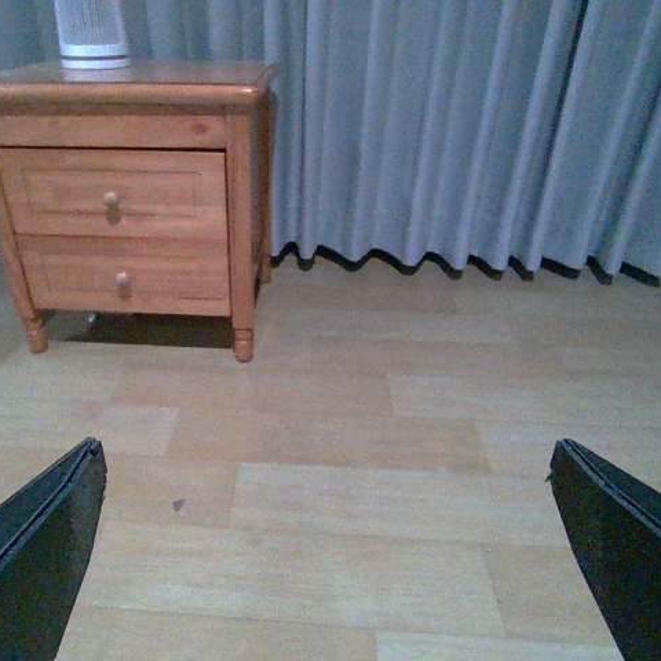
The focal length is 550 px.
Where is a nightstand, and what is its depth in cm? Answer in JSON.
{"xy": [124, 175], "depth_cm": 89.0}
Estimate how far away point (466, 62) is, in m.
1.067
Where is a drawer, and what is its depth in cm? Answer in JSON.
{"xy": [61, 192], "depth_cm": 91.1}
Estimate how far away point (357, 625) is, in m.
0.627
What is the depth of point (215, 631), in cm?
62.1
